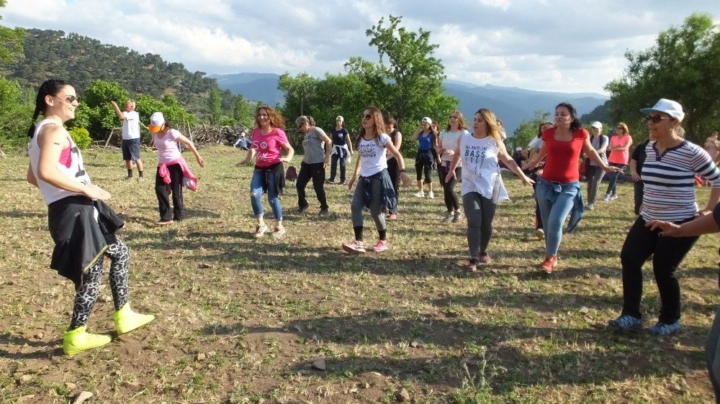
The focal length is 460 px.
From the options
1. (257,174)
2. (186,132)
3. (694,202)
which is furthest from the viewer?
(186,132)

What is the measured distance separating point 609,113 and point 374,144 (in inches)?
1449

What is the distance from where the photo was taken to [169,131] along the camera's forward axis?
24.4ft

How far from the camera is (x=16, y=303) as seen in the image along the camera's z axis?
424cm

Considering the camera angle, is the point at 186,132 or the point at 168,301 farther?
the point at 186,132

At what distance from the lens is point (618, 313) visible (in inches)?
171

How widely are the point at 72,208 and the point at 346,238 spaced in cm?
437

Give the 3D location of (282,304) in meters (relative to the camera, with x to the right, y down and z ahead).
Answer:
(-0.75, 1.00, 4.44)

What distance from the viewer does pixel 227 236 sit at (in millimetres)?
6957

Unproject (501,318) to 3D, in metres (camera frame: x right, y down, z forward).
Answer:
(1.30, 1.07, 4.18)

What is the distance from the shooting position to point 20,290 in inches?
180

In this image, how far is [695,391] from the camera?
9.91ft

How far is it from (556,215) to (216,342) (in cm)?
376

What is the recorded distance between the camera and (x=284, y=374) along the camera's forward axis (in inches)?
125

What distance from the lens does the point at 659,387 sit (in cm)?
305

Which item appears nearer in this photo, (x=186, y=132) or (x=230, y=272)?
(x=230, y=272)

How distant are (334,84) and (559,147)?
54.7 m

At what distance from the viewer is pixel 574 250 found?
6.59 metres

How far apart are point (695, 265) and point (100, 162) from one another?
1853 centimetres

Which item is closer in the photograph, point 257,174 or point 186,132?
point 257,174

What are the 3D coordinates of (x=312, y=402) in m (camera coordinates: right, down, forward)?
(-0.30, 1.26, 2.87)

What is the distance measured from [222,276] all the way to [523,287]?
3377 millimetres

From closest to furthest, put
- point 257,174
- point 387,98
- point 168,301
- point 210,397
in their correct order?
point 210,397 < point 168,301 < point 257,174 < point 387,98
